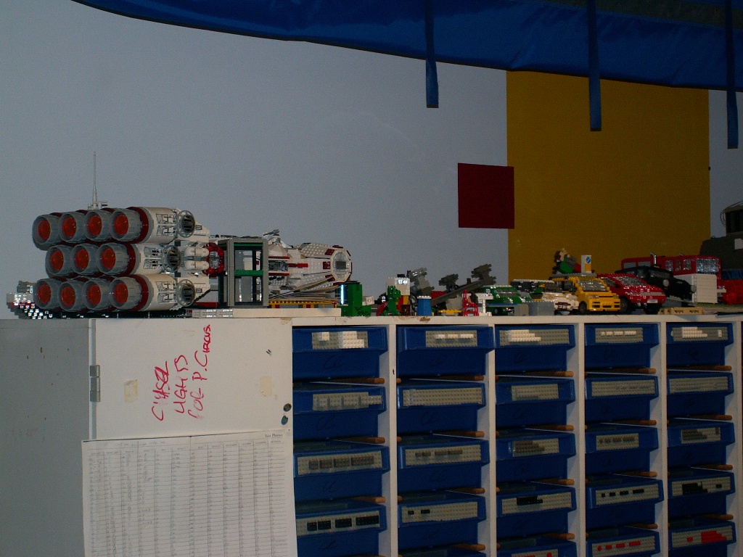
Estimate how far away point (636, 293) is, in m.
3.437
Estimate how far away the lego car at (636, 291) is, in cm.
348.5
